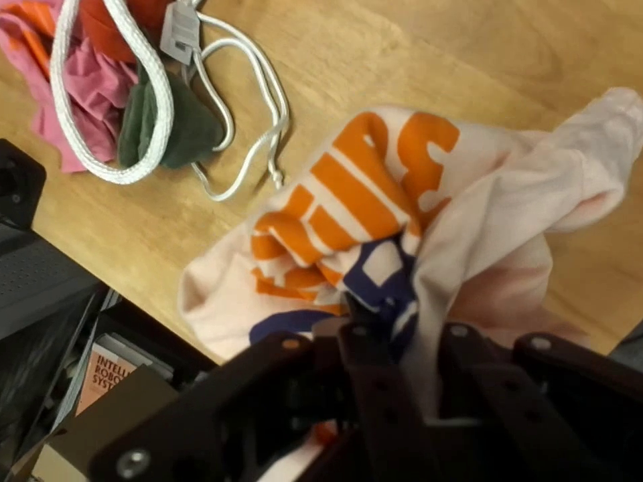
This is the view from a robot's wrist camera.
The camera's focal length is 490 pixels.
<question>what's the real distance the surface at (125, 233) to the pink cloth seen at (90, 94)
Don't guess: give missing if it isn't shown.</question>
<answer>Approximately 16 cm.</answer>
<question>Could you estimate how far the surface at (145, 322) is from the camera?</question>
<answer>Approximately 109 cm.</answer>
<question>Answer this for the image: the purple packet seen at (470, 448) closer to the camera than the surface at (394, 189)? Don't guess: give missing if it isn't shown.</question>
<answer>missing</answer>
